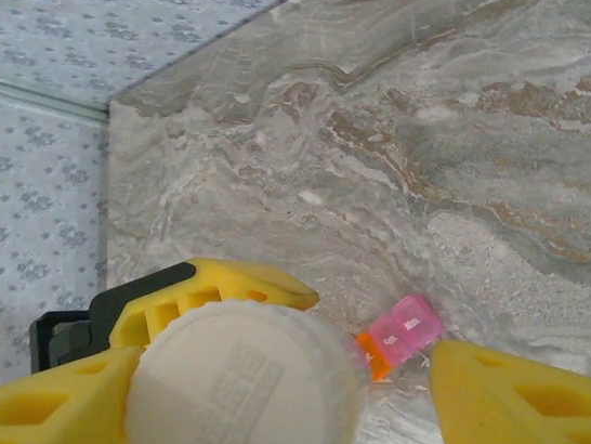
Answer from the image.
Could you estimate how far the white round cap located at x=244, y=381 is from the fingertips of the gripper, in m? 0.02 m
